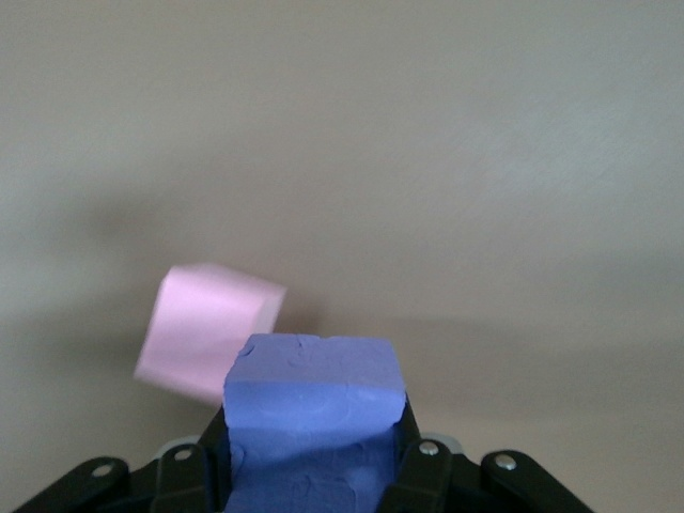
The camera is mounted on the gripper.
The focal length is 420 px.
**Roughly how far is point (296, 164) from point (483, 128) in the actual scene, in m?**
Approx. 0.128 m.

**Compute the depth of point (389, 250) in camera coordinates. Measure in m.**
Approx. 0.284 m.

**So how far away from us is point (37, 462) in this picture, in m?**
Approx. 0.316 m.

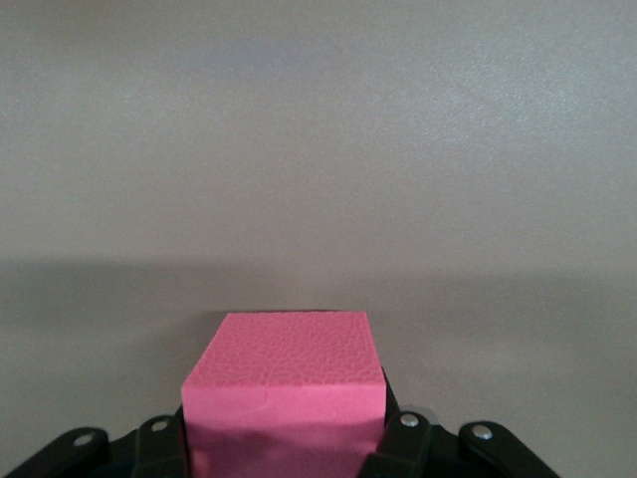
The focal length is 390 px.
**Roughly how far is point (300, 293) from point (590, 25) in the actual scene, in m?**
Approx. 0.180 m.

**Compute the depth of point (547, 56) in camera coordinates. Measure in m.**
Approx. 0.173 m.

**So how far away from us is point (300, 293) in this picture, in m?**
Approx. 0.187 m.

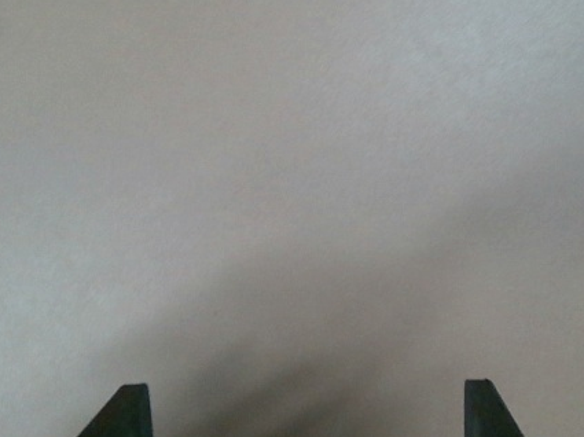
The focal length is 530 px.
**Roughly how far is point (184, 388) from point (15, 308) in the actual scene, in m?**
Approx. 0.109 m.

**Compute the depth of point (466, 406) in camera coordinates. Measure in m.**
Approx. 0.142 m.

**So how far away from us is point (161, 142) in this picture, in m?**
Approx. 0.305 m.

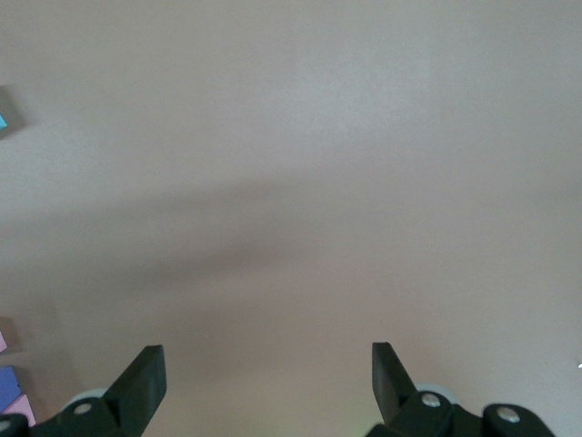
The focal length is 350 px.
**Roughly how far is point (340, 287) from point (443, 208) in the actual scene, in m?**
Approx. 0.210 m.

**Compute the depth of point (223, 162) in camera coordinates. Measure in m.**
Approx. 0.545 m.

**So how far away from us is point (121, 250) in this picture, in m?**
Approx. 0.577 m.

